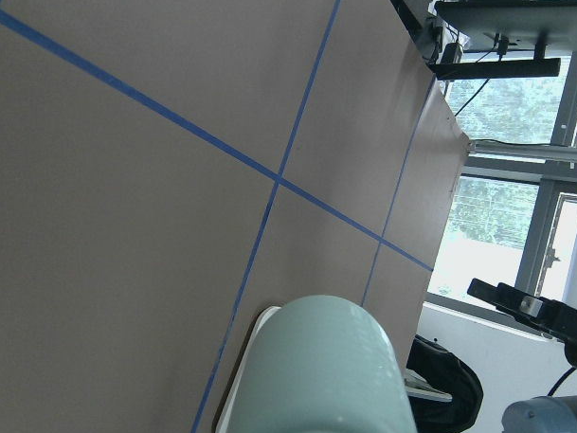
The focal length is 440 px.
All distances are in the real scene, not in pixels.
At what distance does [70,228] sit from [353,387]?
368 mm

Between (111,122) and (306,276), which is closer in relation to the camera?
(111,122)

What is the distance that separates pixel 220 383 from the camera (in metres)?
0.627

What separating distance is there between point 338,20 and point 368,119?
0.192 m

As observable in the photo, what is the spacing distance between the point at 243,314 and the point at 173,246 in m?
0.176

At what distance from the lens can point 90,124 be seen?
0.413 m

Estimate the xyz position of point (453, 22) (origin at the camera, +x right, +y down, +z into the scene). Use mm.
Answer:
(345, -407, 924)

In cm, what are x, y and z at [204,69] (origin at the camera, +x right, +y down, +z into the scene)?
(-9.6, -16.8, 50.4)

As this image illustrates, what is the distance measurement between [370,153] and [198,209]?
42.6 cm

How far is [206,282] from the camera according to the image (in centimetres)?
56.8

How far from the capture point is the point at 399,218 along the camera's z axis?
39.77 inches

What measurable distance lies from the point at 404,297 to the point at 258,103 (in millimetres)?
736

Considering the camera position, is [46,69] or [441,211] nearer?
[46,69]

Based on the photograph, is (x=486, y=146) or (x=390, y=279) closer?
(x=390, y=279)

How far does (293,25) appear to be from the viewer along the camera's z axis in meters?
0.606

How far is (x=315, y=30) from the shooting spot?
0.645m

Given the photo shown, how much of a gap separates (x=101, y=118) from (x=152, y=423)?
1.212ft

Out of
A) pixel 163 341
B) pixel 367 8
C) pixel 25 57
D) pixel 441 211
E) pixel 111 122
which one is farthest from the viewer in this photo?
pixel 441 211

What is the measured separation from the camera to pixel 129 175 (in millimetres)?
454

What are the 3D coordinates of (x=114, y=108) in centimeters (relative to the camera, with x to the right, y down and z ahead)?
(-17.0, -10.5, 42.8)

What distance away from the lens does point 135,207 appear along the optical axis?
46.6 cm

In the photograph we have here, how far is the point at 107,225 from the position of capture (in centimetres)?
44.5

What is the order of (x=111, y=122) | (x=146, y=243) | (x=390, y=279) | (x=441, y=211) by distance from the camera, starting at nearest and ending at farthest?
(x=111, y=122) → (x=146, y=243) → (x=390, y=279) → (x=441, y=211)
